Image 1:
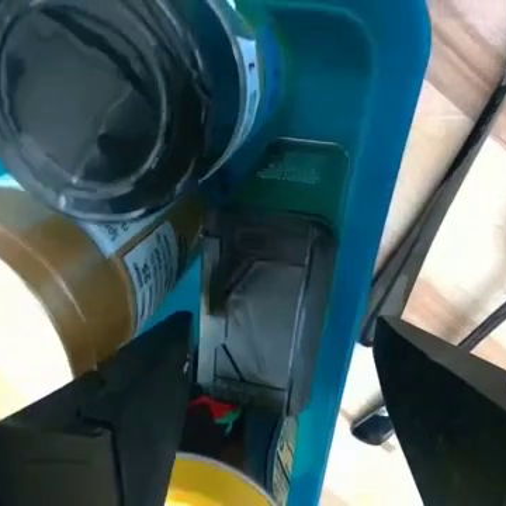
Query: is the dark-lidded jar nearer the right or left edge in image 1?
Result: left
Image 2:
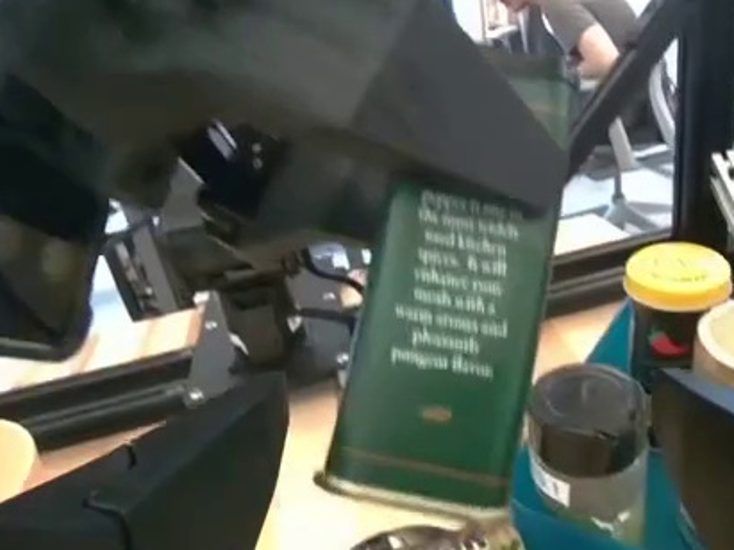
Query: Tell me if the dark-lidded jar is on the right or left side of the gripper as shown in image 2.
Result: right
